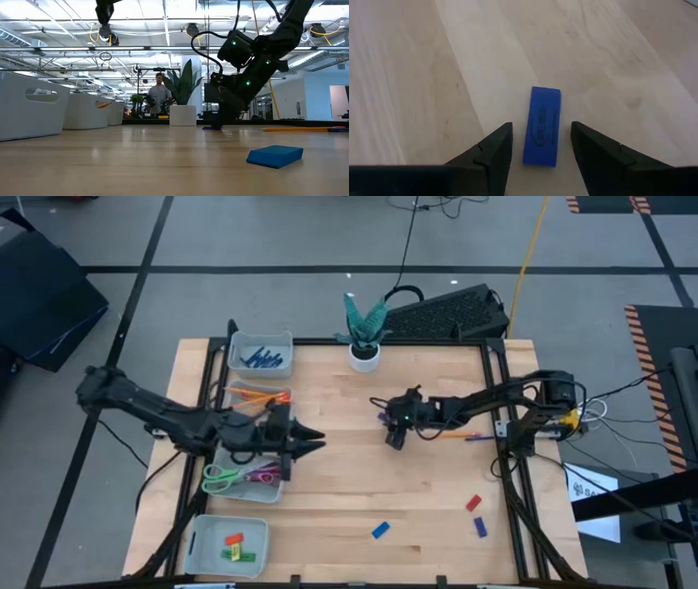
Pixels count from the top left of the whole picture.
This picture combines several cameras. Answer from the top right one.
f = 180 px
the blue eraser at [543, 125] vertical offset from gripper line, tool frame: 4 millimeters up
